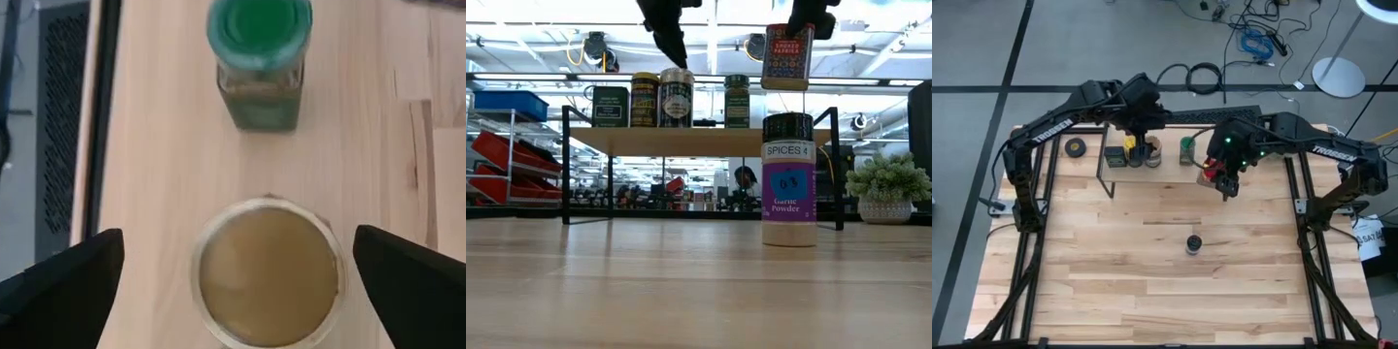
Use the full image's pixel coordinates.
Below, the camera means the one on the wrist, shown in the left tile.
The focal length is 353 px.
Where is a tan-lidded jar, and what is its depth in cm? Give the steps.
Location: (267, 271)
Edge pixels: (192, 266), (344, 290)
Size in the image = √((344 - 192)² + (290 - 266)²) = 154 px
Actual size ≈ 5.7 cm
Distance from the camera = focal length × actual size / size in the image = 353 × 5.7 / 154 = 13.1 cm
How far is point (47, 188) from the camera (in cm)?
74.9
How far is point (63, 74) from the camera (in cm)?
77.9
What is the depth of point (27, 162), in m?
1.407
